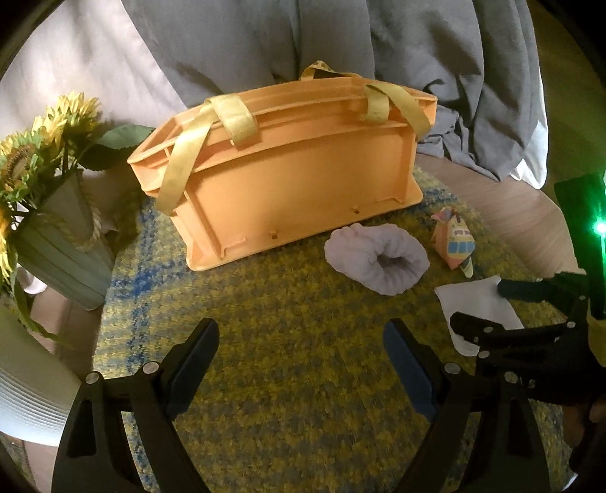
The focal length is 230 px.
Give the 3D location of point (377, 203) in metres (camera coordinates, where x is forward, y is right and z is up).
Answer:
(0.257, 0.090, 0.064)

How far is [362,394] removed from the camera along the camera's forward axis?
0.470 feet

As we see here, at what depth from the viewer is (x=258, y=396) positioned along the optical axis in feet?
0.49

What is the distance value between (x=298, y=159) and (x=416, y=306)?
16.5 centimetres

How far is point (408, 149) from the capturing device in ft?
0.67

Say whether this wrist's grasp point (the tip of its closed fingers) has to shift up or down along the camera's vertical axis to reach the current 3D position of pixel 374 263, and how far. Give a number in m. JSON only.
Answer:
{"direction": "up", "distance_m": 0.031}

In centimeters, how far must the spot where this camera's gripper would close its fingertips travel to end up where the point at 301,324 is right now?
6.2

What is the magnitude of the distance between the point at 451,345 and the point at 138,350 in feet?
0.96

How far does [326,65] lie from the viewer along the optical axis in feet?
0.85

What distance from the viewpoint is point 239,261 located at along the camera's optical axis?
24.5 cm

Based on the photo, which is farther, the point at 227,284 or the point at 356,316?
the point at 227,284

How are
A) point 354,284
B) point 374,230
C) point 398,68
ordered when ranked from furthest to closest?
point 398,68 > point 354,284 > point 374,230

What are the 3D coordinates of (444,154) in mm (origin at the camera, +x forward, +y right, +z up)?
(372, 293, 210)

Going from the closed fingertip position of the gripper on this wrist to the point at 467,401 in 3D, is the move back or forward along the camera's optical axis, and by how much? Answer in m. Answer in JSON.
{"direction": "back", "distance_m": 0.082}

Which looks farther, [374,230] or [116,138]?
[116,138]

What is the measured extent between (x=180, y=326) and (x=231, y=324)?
55 mm

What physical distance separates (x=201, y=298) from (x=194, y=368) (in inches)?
5.90

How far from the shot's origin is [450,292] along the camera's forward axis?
0.592 feet

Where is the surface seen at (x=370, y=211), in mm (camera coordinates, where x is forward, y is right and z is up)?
(252, 79, 52)

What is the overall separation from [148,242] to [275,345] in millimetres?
252

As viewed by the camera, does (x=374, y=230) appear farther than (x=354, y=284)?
No

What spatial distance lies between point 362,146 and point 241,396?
23.9 centimetres

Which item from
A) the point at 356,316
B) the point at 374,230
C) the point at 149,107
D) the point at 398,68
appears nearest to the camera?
the point at 374,230

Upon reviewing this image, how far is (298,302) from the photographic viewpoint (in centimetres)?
20.3

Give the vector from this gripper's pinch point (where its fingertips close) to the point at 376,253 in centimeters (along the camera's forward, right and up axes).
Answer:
(3.6, 5.6, 3.8)

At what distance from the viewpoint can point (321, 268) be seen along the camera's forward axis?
225mm

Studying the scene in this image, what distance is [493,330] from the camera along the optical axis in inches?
4.08
